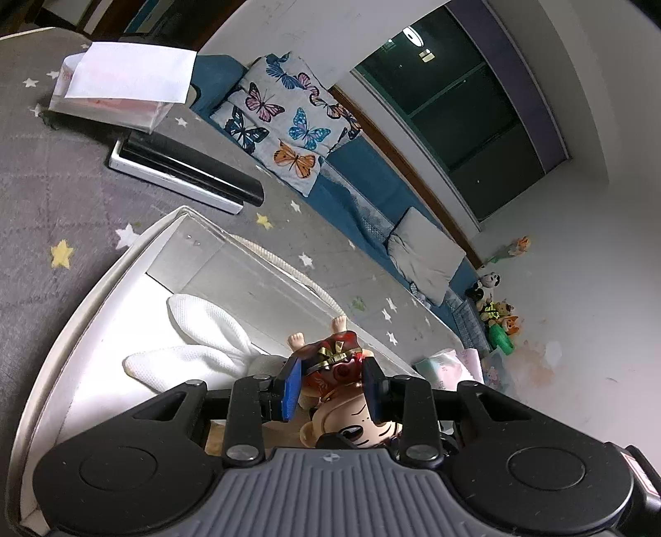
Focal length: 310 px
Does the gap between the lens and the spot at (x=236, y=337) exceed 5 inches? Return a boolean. true
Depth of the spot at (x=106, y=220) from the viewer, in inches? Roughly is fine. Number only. 8
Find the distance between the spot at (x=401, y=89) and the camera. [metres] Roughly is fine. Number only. 2.21
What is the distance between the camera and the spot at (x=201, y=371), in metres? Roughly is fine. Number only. 0.18
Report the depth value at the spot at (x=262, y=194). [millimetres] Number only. 330
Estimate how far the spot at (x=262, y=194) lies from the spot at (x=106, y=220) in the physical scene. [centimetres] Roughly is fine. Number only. 18
